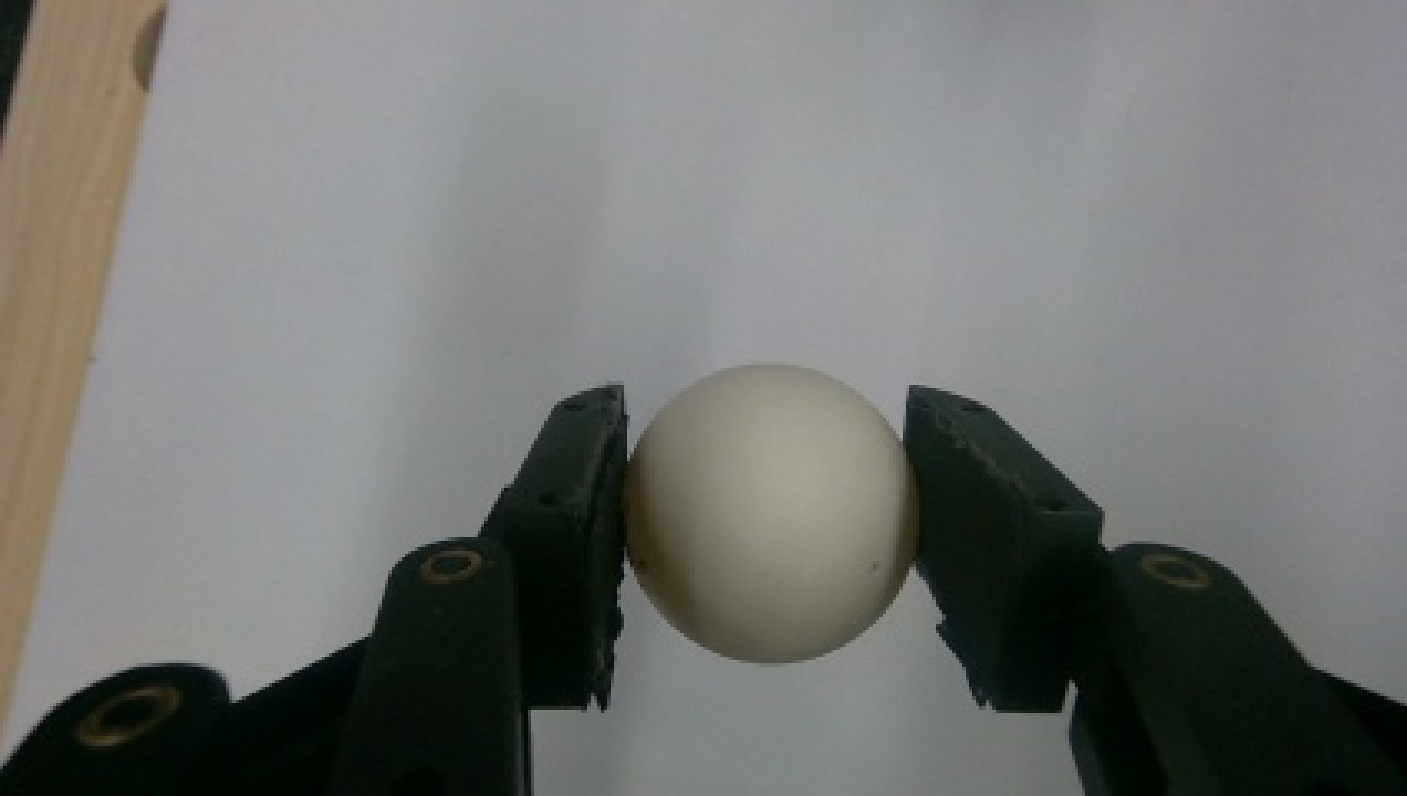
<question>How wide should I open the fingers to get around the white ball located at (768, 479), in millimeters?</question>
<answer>34 millimeters</answer>
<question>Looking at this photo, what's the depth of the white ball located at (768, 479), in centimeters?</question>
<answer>7.7 centimeters</answer>
